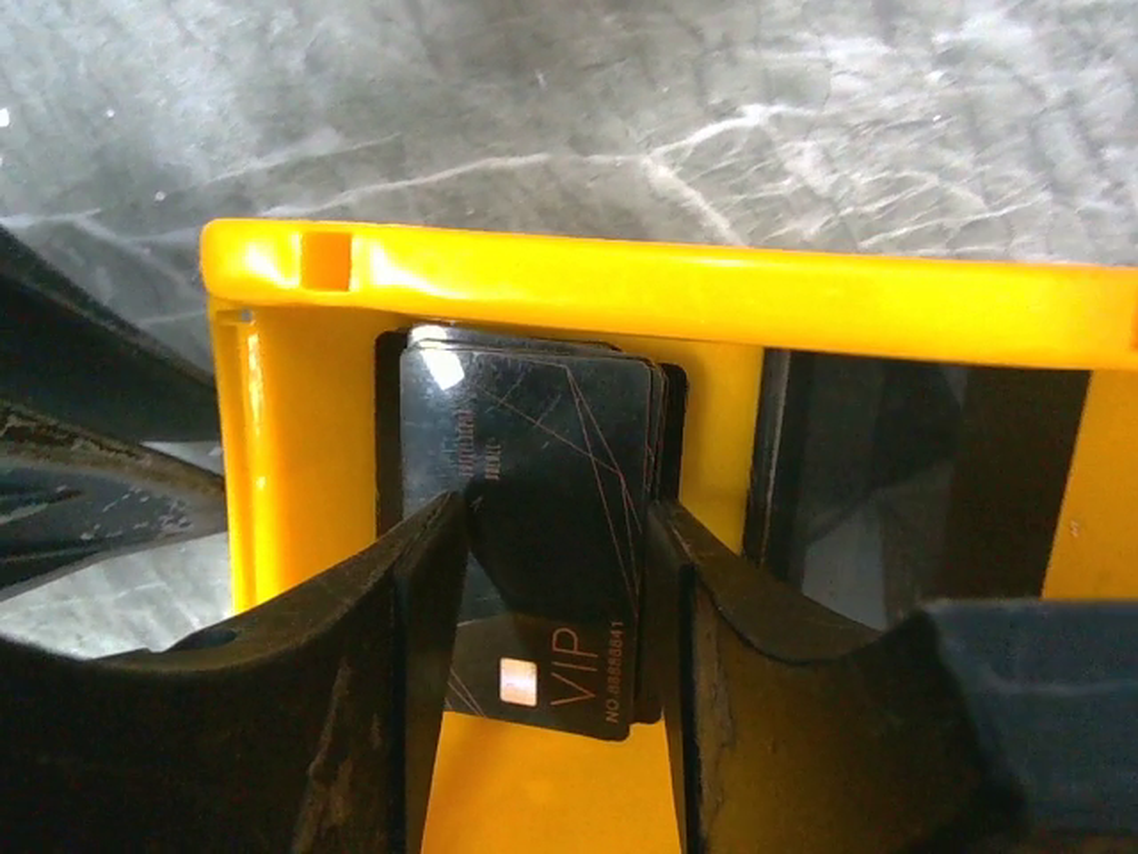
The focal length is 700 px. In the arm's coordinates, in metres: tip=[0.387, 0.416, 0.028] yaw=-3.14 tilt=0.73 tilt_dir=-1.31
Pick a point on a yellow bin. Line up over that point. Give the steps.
Yellow bin: pixel (712, 283)
Spot straight below the gripper: (567, 500)
Error right in the picture ≈ 0.030 m
Error up in the picture ≈ 0.045 m
Picture right, in the arm's axes = (cos(yaw), sin(yaw)) = (cos(-3.14), sin(-3.14)) = (-1.000, -0.002)
Picture up, in the arm's axes = (-sin(yaw), cos(yaw)) = (0.002, -1.000)
Move = error right · picture right + error up · picture up = 0.030 · (-1.000, -0.002) + 0.045 · (0.002, -1.000) = (-0.030, -0.045) m
Target = tip + move = (0.387, 0.416) + (-0.030, -0.045) = (0.357, 0.371) m
Length of the move = √((-0.030)² + (-0.045)²) = 0.054 m
Lined up before the move (within 0.02 m)? 0.054 ≥ 0.02, so no
